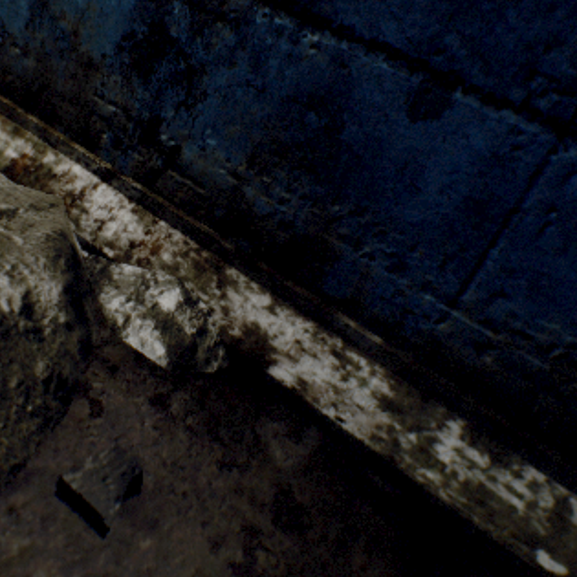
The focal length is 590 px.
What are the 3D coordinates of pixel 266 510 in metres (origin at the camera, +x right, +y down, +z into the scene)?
(-0.04, 0.32, 0.93)

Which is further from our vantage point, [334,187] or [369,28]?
[334,187]

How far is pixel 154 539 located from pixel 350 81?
2.42ft

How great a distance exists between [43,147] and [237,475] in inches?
33.2

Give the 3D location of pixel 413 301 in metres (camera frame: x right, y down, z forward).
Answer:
(0.20, 0.01, 1.05)

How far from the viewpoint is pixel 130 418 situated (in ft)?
3.11

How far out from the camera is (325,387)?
1.10m

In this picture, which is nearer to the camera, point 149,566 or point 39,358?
point 149,566

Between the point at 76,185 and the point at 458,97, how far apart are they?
81 cm

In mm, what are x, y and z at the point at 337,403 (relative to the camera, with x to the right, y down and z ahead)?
(76, 192, 1091)

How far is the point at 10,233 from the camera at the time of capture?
1.02 m

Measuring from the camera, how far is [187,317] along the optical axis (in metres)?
1.12

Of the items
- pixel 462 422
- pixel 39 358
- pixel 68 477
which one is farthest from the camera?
pixel 462 422

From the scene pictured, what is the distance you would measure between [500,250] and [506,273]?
0.04 metres

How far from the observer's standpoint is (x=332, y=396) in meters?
1.10

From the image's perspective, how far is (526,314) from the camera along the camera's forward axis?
3.20 feet

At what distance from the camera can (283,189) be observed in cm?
107

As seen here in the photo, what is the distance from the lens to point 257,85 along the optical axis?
1.02m

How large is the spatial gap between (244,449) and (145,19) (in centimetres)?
81

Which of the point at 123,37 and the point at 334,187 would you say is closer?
the point at 334,187

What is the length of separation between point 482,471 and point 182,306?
1.87 ft

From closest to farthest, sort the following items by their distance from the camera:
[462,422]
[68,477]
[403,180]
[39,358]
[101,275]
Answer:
[68,477] → [39,358] → [403,180] → [462,422] → [101,275]

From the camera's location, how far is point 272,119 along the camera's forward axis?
40.6 inches
